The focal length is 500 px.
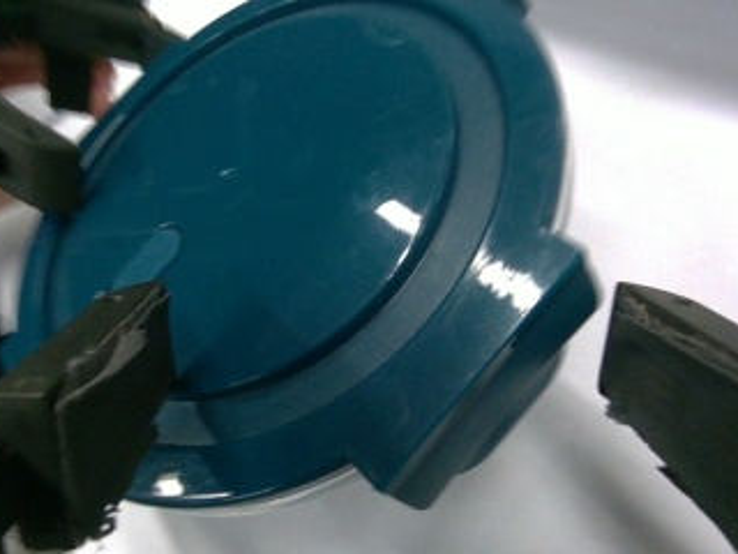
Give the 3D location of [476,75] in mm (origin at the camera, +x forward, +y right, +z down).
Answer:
(95, 20, -38)

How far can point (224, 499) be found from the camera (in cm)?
9.1

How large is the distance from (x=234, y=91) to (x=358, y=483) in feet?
0.391

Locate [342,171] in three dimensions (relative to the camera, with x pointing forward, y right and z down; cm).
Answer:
(11.1, -0.6, -2.3)

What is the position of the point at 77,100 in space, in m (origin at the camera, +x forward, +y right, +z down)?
(0.213, -0.129, -0.078)

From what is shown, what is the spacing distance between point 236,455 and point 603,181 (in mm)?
136

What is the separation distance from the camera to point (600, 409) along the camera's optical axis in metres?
0.133

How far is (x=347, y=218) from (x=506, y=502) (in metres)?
0.085

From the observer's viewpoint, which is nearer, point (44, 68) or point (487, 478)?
point (487, 478)

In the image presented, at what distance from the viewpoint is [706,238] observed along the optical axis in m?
0.143

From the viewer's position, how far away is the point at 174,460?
95 mm

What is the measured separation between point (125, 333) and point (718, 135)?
6.73 inches

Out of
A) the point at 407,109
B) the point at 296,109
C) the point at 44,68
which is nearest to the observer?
the point at 407,109

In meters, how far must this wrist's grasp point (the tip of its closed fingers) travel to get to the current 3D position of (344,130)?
0.042

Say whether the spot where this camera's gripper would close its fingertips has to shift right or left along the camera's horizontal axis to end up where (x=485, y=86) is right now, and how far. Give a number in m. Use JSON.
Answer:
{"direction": "right", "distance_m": 0.018}

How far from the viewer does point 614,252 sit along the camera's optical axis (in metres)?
0.150

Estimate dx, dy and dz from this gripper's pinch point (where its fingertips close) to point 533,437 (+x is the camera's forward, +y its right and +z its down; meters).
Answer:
(0.023, 0.041, 0.036)

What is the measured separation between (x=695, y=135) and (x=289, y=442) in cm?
15.1

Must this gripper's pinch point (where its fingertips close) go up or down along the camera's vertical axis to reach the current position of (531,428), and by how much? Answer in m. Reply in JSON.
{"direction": "down", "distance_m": 0.034}

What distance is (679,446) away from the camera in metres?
0.073

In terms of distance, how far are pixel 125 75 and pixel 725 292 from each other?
0.325 meters

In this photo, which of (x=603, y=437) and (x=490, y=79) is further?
(x=603, y=437)

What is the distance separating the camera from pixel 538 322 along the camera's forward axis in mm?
81

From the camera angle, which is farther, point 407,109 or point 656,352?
point 407,109

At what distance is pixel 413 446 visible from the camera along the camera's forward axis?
7.9cm

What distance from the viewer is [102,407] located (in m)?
0.063

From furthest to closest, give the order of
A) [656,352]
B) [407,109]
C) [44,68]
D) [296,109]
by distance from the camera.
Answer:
[44,68]
[296,109]
[407,109]
[656,352]
